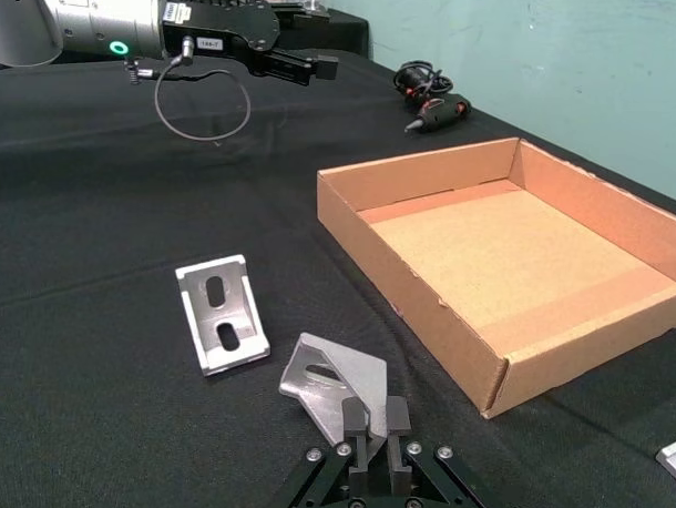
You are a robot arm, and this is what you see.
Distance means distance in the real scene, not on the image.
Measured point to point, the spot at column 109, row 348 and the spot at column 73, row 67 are 61.7 cm apart.
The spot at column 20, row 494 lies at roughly 17.3 cm from the camera.
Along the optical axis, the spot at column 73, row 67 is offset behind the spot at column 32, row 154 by 24.9 cm.
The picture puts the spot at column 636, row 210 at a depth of 31.7 cm.
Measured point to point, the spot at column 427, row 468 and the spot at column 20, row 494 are 16.2 cm apart.
